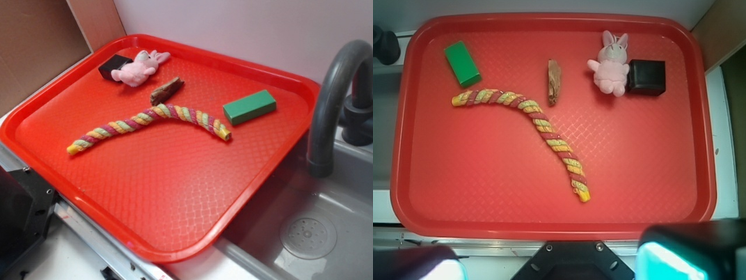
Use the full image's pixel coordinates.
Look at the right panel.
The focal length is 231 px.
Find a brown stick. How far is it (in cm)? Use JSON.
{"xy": [555, 81], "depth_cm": 28.5}
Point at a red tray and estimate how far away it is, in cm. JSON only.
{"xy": [551, 212], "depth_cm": 28.6}
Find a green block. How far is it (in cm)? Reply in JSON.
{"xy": [462, 63], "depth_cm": 29.6}
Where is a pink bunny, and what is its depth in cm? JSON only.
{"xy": [610, 65], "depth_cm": 28.1}
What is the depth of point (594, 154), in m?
0.30
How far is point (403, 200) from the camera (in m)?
0.28
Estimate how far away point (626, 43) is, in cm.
30.8
